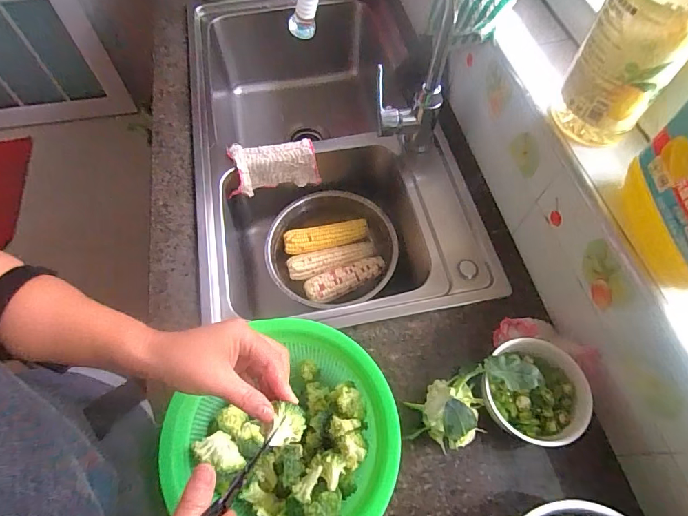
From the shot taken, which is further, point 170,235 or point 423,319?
point 170,235

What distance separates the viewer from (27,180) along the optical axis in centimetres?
186.7

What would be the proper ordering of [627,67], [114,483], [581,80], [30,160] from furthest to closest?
[30,160], [581,80], [627,67], [114,483]

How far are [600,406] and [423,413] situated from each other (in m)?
0.206

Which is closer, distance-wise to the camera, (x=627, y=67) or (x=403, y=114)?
(x=627, y=67)

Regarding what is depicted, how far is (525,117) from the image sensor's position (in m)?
0.533

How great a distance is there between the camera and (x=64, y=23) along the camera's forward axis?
144.4cm

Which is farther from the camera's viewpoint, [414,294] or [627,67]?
[414,294]

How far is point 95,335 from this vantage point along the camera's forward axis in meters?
0.328

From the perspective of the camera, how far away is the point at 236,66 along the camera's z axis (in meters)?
0.988

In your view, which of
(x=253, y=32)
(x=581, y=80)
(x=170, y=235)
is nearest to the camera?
(x=581, y=80)

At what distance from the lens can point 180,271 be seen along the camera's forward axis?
581 millimetres

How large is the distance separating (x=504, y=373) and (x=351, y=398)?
0.559ft

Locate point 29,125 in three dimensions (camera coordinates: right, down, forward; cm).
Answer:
(-142.3, -60.2, 177.6)

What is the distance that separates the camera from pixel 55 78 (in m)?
1.610

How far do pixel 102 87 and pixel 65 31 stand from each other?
0.258 m

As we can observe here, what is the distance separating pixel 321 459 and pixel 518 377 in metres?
0.226

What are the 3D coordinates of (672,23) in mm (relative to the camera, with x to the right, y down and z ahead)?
(275, -196, 344)

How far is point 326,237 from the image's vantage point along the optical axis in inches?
29.88

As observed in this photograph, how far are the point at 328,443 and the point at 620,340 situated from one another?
330mm

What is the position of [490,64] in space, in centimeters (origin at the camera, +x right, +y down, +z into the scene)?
(20.7, -27.6, 57.8)

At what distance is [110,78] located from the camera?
1688 mm

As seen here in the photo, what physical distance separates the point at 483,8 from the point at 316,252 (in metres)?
0.459
